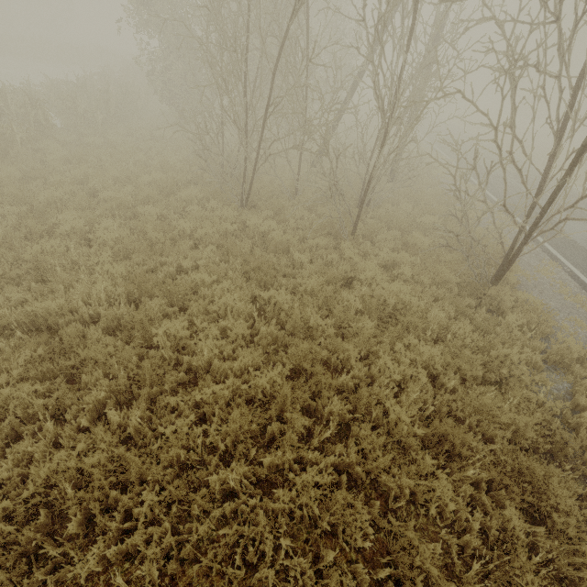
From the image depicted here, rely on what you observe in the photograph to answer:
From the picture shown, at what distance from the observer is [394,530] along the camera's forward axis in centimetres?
330

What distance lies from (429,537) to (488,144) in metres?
31.3

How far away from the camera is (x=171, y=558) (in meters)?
3.18

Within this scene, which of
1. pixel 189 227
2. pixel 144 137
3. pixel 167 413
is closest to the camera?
pixel 167 413

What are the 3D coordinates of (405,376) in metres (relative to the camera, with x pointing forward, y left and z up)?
(5.21, -1.99, -1.47)

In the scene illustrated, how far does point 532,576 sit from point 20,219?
1041 cm

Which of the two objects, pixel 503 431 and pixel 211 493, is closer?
pixel 211 493

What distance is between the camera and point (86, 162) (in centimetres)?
1010

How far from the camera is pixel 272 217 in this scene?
9359 mm

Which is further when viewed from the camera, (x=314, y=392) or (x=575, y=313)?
(x=575, y=313)

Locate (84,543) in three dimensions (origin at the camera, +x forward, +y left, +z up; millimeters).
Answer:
(3172, 2255, -2701)

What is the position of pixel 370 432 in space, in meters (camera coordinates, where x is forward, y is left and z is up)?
(4.18, -1.09, -1.98)

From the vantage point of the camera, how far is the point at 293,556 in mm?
3078

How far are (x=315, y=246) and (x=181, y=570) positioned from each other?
684 cm

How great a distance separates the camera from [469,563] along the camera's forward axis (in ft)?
11.5

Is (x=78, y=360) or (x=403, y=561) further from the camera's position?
(x=78, y=360)

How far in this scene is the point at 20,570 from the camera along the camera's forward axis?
110 inches

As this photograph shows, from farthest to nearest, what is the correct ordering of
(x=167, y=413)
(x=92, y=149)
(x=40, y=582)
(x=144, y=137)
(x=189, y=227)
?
(x=144, y=137)
(x=92, y=149)
(x=189, y=227)
(x=167, y=413)
(x=40, y=582)

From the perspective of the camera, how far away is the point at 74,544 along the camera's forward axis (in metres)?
3.15

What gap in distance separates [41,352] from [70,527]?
2.37 m

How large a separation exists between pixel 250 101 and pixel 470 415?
28.1 feet
